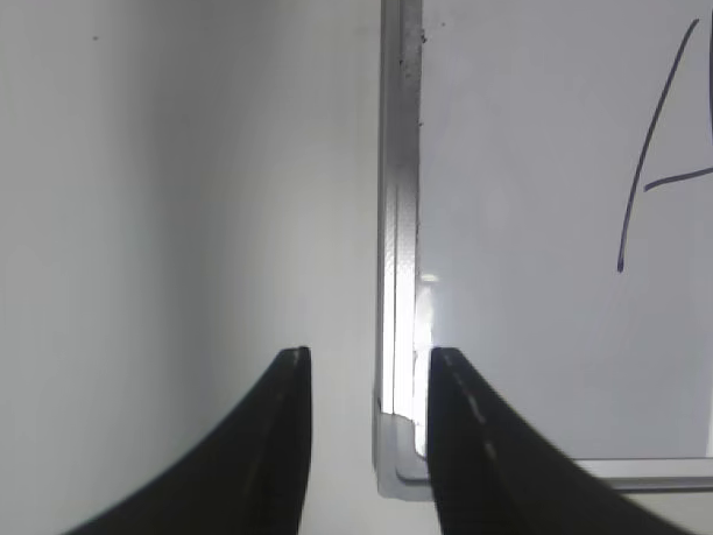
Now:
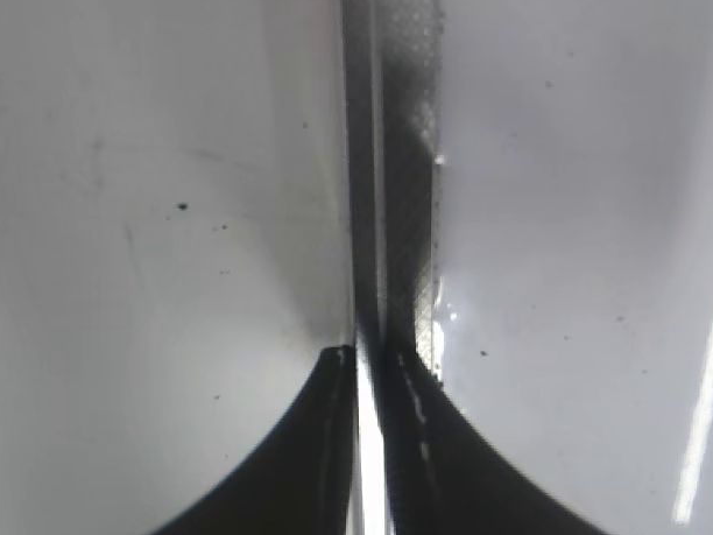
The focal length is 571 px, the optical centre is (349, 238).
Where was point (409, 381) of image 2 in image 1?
on the gripper
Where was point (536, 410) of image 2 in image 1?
[464, 66]
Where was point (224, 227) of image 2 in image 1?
out of view
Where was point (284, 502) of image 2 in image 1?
on the gripper
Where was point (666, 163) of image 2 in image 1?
out of view
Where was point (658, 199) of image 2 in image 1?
out of view
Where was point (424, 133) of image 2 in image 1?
out of view
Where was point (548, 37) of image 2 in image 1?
out of view
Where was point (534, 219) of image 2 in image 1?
out of view
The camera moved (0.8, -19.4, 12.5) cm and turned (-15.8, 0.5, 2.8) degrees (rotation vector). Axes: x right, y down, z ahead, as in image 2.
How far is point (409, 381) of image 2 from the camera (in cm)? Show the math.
Same point in image 1: it moves with the camera, so can't triangulate
Depth by eye ≈ 9.9 cm
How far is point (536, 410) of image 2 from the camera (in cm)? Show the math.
Same point in image 1: (464, 66)
Lens distortion: small
Corrected for the turn = (464, 66) rotated by (15.8, -0.5, -2.8) degrees = (460, -133)
Parallax in y = -133 - 410 = -543 px
Pixels from centre = -133 - 238 = -371 px
Depth = (focal length · move down - pixels from centre · move ahead) / parallax = (571 · (-19.4) - (-371) · 12.5) / (-543) = (-11077.4 - (-4637.5)) / (-543) = -6439.9 / (-543) = 11.9 cm
